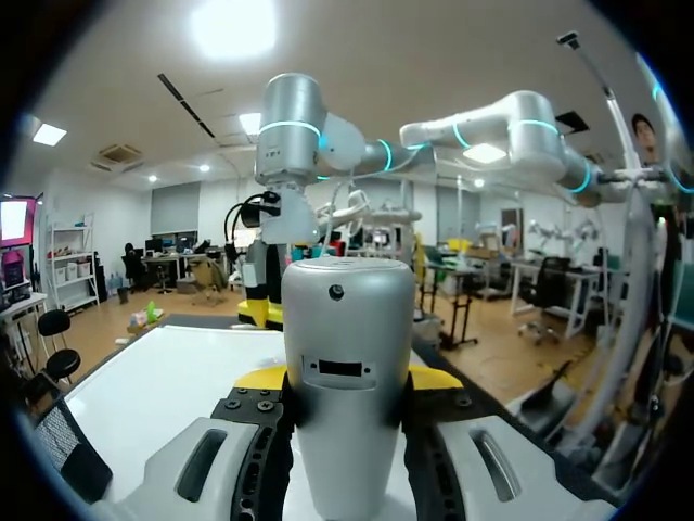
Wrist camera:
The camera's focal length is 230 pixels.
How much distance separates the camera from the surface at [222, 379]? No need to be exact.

approximately 11 in

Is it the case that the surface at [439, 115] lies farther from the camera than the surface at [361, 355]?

yes

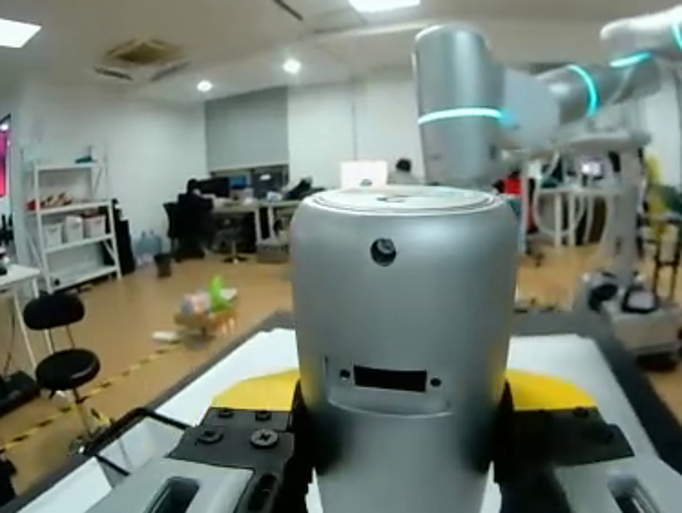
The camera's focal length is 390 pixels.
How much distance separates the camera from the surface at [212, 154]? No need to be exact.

approximately 228 in

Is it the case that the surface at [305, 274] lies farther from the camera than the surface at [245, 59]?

no

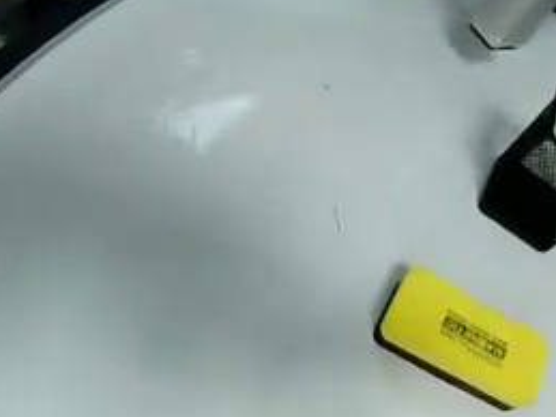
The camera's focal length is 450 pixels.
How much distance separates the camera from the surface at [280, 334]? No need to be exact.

approximately 10 in

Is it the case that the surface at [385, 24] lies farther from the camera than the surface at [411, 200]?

yes

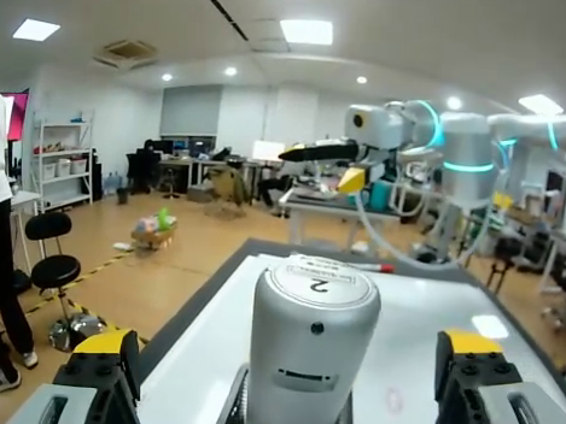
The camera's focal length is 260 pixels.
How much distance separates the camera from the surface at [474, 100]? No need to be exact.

approximately 128 in

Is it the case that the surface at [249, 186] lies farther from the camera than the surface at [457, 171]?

yes

